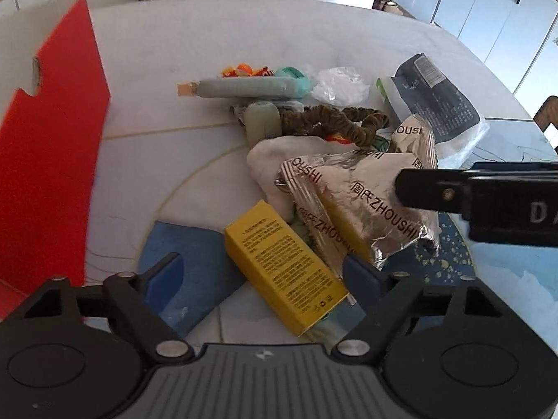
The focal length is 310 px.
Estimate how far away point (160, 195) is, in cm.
21.2
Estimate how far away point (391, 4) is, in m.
2.401
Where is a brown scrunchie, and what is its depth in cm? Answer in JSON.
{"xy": [320, 121], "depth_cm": 19.7}
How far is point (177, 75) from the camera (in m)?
0.295
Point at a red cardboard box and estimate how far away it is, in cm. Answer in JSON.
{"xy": [5, 128], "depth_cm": 9.8}
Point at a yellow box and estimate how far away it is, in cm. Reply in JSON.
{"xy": [277, 261], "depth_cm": 15.8}
